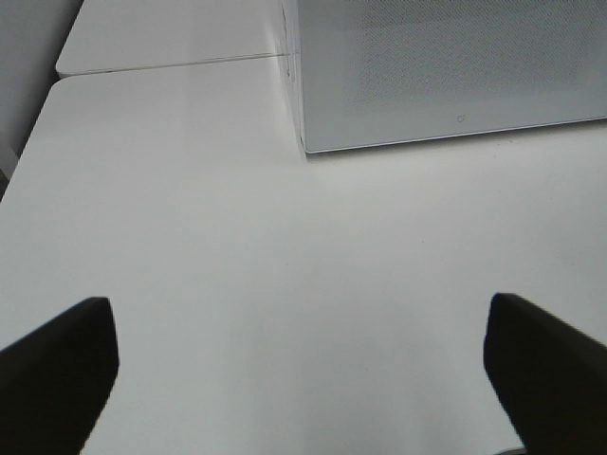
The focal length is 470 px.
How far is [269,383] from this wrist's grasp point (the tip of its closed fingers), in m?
0.27

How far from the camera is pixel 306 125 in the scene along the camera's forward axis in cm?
48.7

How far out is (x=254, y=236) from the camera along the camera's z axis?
1.517 feet

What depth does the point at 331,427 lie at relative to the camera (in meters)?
0.34

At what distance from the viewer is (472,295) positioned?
0.41 metres

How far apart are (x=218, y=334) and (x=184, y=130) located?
0.28 m

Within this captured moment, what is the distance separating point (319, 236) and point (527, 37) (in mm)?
273

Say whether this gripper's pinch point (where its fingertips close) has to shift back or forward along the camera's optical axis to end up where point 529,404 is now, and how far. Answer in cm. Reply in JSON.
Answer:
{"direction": "back", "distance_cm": 1.8}

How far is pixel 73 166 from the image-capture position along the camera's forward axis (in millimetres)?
547

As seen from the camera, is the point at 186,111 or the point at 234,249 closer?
the point at 234,249

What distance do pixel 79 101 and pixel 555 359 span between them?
66.4 centimetres

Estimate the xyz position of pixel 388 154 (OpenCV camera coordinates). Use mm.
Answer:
(98, -60, 531)

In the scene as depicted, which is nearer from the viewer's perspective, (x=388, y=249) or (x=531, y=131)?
(x=388, y=249)

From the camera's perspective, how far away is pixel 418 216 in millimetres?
467

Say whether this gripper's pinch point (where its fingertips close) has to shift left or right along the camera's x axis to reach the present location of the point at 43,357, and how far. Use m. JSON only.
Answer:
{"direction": "left", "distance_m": 0.048}

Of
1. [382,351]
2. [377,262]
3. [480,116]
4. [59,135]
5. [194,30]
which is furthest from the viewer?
[194,30]

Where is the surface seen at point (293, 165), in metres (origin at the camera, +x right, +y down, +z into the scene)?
(-0.009, -0.047, 0.527)

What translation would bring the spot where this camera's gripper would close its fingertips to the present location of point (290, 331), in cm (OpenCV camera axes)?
(-0.9, 7.3, 27.2)

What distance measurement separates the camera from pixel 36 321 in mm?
412

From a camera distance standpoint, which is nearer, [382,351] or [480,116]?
[382,351]

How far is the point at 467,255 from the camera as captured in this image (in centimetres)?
43.2

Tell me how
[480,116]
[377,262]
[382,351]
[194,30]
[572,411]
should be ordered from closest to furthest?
[572,411] < [382,351] < [377,262] < [480,116] < [194,30]

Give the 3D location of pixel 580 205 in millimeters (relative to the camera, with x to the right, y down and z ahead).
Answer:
(275, -2, 465)

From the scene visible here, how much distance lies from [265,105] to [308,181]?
0.15 m

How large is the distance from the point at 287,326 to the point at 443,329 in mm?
128

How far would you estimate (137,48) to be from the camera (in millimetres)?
716

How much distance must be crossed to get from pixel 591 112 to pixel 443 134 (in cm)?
16.6
